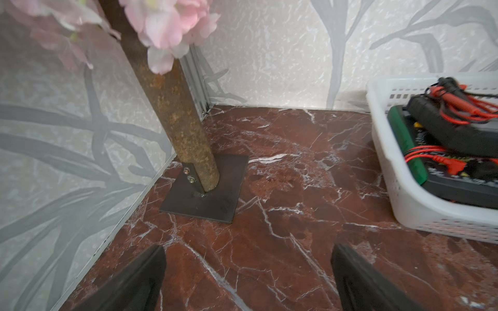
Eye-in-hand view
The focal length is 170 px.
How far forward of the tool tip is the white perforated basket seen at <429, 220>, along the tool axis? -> 8.3 cm from the fingertips.
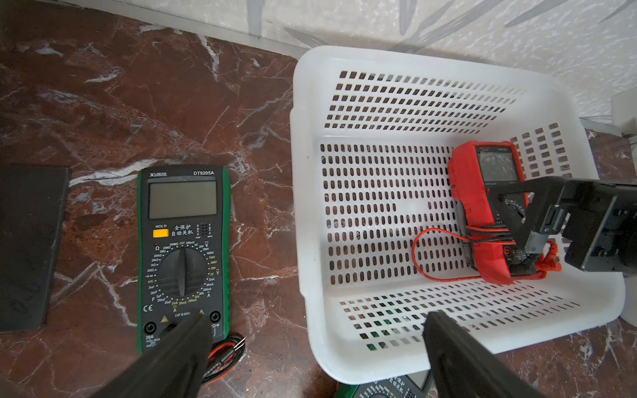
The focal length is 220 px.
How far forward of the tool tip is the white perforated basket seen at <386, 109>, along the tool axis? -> 23.5 cm from the fingertips.
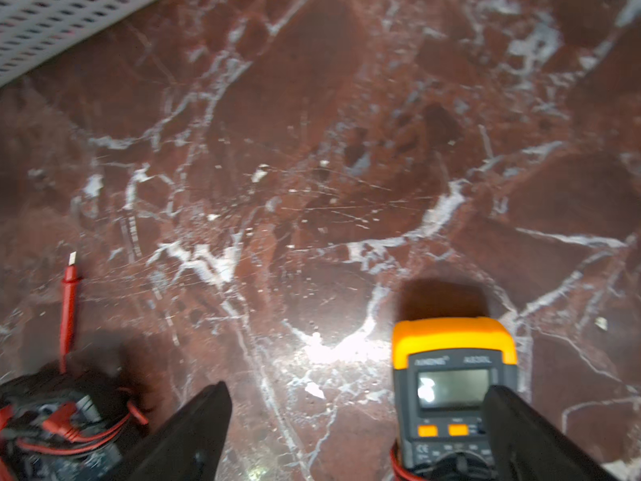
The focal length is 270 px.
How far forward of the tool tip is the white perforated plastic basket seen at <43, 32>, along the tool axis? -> 16.1 cm from the fingertips.
